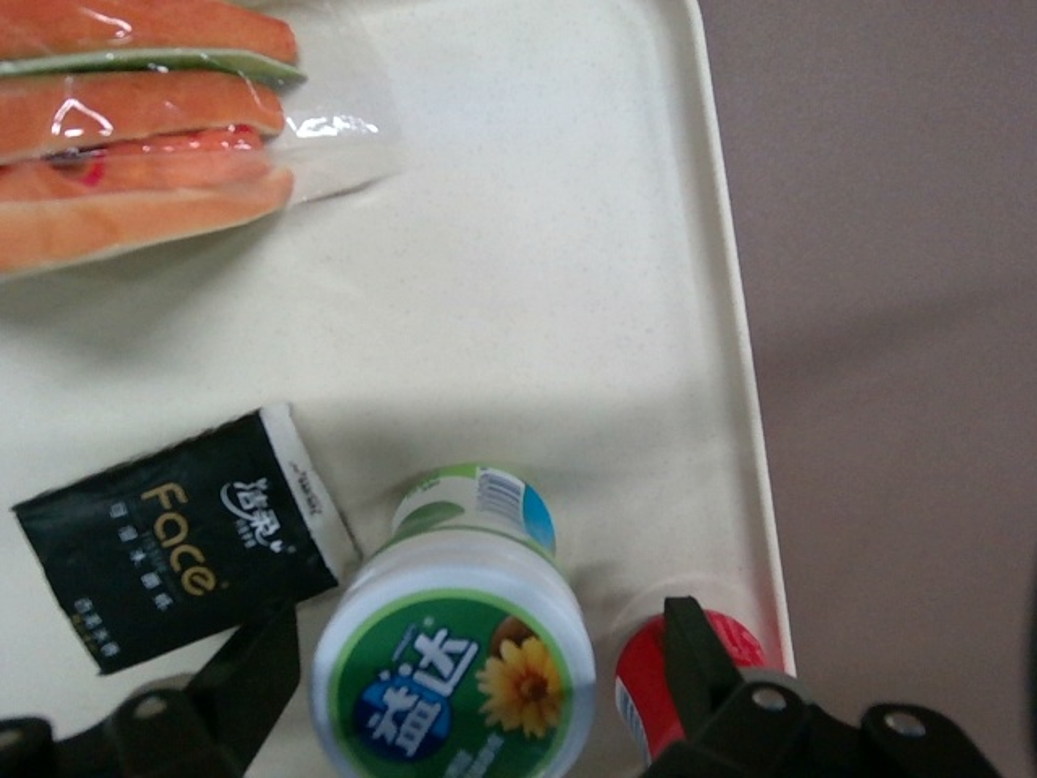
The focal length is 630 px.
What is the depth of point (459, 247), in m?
0.18
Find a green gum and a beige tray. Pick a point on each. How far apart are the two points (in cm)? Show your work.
Green gum: pixel (462, 657), depth ≈ 11.3 cm
Beige tray: pixel (535, 276), depth ≈ 18.7 cm
Gap across the image ≈ 8.4 cm
Depth gap = 18.7 − 11.3 = 7.4 cm
Total distance = √(gap across the image² + depth gap²) = √(8.4² + 7.4²) = 11.2 cm
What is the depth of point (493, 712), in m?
0.11
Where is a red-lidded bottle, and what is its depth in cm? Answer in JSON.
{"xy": [648, 689], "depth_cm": 17.8}
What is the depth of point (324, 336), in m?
0.19
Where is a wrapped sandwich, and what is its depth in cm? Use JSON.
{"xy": [140, 122], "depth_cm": 12.7}
